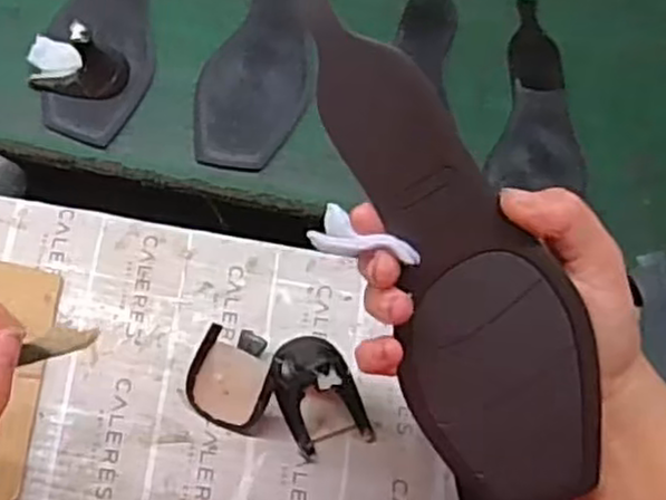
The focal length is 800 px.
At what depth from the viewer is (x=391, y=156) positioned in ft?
1.086

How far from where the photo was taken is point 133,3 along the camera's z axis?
1.939 ft

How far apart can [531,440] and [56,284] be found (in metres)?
0.295

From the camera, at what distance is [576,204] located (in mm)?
328

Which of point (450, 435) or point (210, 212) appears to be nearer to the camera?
point (450, 435)

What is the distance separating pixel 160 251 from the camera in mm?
504

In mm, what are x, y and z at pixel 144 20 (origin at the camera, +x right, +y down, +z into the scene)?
(-143, -174, 588)

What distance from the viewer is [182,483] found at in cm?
45.5

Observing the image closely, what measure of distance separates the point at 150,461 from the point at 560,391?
0.780 feet

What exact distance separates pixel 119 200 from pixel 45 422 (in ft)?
0.590

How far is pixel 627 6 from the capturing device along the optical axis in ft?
2.303

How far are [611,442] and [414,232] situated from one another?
0.122m

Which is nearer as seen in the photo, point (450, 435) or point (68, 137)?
point (450, 435)

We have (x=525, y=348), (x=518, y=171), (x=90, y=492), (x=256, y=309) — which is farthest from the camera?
(x=518, y=171)

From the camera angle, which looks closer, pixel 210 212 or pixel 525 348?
pixel 525 348

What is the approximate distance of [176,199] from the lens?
570 mm

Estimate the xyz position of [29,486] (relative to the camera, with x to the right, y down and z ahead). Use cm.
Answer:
(-17.3, 13.5, 43.9)

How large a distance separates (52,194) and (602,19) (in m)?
0.470

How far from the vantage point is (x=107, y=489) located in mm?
447

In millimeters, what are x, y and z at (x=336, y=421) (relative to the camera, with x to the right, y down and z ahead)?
(1, 102, 479)

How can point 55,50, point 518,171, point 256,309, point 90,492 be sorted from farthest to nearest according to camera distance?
point 518,171, point 55,50, point 256,309, point 90,492

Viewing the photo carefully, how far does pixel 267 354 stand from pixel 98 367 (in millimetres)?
103

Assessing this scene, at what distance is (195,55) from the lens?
1.935 feet
